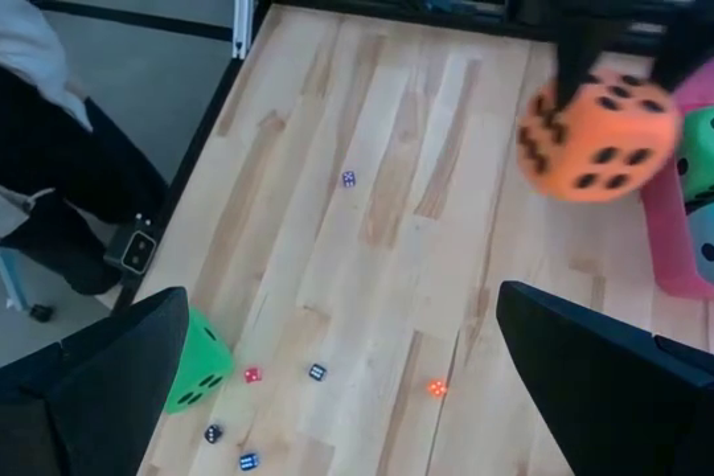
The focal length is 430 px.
Were the bright green die at (206, 364) moved across to the gripper's other side, would it appear right of the gripper in the image?
=> yes
For someone facing the lens head-on, which arm, right or left, could reach the orange die at (595, 147) without crossing their body?
=> left
Which side of the tiny purple die at (348, 176), left or right from the camera's view, is farther from the orange die at (595, 147) for a hand to reach in?
=> left
Suppose the gripper picks items starting from the bottom of the frame and working up. Which of the orange die at (595, 147) or the bright green die at (206, 364) does it pick first?
=> the bright green die
For an arm entering from the left edge of the camera's view, which of the tiny purple die at (348, 176) or the bright green die at (206, 364) is first in line?
=> the bright green die
